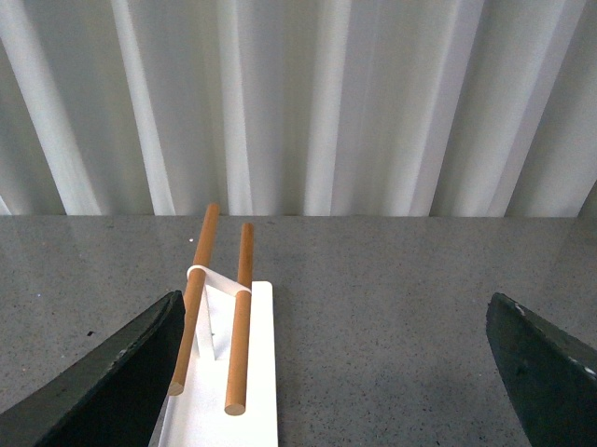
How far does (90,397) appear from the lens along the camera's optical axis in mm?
63

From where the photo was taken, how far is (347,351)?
43.3cm

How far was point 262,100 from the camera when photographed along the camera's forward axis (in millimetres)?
565

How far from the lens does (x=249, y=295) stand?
0.346 metres

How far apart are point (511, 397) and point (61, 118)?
0.684 m

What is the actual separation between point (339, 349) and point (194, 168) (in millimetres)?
406

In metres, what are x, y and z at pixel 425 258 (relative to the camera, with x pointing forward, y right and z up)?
(0.600, 0.206, -0.047)

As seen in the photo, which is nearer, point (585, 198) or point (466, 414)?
point (466, 414)

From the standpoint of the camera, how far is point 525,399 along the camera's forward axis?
0.281 feet

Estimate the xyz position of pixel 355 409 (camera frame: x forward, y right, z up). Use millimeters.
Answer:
(372, 58, -181)

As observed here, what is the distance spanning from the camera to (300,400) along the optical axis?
0.378 meters

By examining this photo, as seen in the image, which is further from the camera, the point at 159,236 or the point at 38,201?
the point at 38,201

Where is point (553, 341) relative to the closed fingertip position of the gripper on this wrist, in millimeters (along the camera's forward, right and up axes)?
(-23, 46, -3)

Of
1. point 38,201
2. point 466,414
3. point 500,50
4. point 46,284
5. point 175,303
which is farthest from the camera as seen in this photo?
point 38,201

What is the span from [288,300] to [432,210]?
0.384 m

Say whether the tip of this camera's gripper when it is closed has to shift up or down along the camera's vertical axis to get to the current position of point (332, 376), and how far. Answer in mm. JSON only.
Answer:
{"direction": "down", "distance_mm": 139}

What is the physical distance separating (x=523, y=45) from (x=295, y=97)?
0.350m

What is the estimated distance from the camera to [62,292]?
504mm

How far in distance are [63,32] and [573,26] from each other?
29.05 inches

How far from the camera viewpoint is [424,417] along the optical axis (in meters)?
0.366

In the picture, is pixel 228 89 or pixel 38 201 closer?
pixel 228 89

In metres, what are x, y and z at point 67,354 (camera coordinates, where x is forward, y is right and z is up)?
(0.418, -0.261, -0.142)

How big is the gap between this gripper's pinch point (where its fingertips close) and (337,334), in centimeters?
37.2

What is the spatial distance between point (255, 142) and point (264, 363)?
1.131 ft

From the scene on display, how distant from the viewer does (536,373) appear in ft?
0.269

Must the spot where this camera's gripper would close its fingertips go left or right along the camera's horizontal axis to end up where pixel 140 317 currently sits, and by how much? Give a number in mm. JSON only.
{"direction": "left", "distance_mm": 45}

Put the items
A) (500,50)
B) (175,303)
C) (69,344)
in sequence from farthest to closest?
1. (500,50)
2. (69,344)
3. (175,303)
